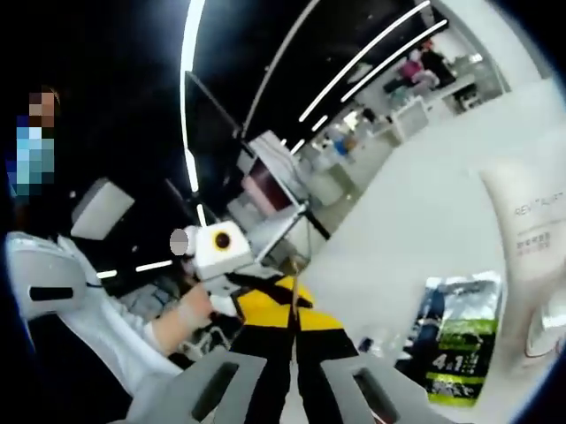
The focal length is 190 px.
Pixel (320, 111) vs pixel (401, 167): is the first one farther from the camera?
yes
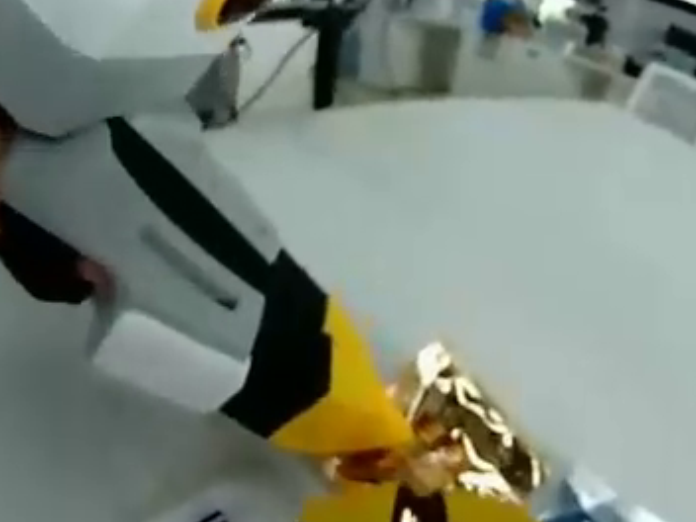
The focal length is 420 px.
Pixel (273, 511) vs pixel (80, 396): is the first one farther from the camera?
no
